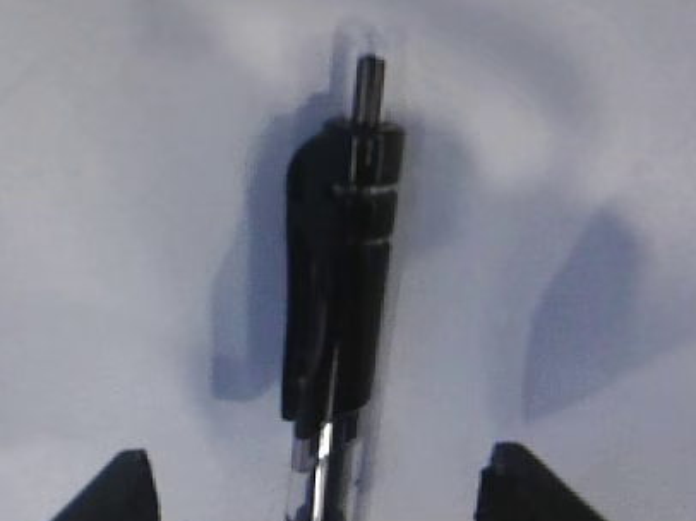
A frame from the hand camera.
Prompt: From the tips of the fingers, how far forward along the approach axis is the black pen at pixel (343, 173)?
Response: 10 millimeters.

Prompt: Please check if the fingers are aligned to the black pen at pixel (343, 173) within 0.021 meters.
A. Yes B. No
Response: B.

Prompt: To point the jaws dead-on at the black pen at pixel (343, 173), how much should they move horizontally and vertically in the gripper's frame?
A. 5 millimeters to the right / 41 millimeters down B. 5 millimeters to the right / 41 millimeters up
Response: B.

